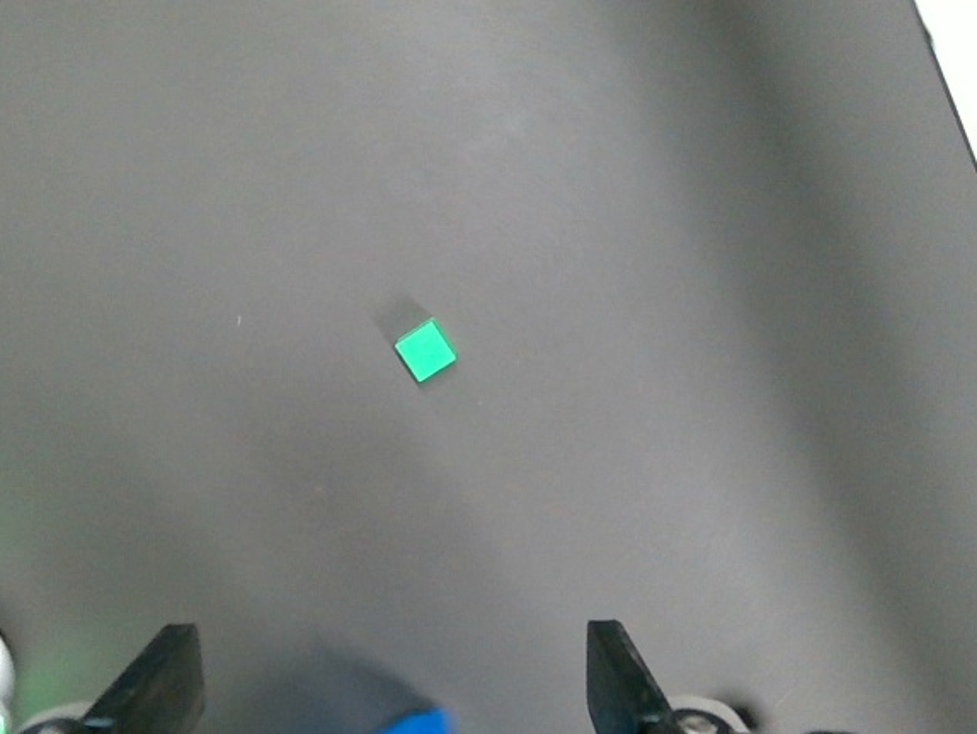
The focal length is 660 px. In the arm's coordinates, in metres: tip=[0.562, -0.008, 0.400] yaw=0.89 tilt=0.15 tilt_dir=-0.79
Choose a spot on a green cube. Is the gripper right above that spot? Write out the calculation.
Green cube: at (426, 353)
Spot straight below the gripper: (433, 376)
Gap right in the picture ≈ -0.005 m
Gap up in the picture ≈ 0.020 m
Picture right, in the arm's axes = (cos(yaw), sin(yaw)) = (cos(0.89), sin(0.89)) = (0.629, 0.777)
Picture up, in the arm's axes = (-sin(yaw), cos(yaw)) = (-0.777, 0.629)
Move = gap right * picture right + gap up * picture up = -0.005 * (0.629, 0.777) + 0.020 * (-0.777, 0.629) = (-0.019, 0.009) m
Target = tip + move = (0.562, -0.008) + (-0.019, 0.009) = (0.543, 0.001) m
Length of the move = sqrt((-0.019)^2 + 0.009^2) = 0.021 m
Lined up (within 0.02 m)? 0.021 >= 0.02, so no
